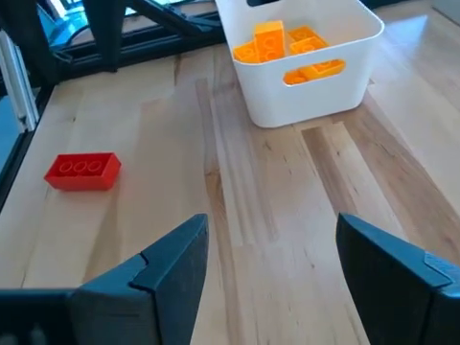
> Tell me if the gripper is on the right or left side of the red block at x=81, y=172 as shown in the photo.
right
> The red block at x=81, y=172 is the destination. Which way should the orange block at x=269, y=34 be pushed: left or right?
left
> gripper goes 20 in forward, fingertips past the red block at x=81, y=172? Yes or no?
yes
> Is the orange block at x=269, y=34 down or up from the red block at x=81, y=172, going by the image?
up
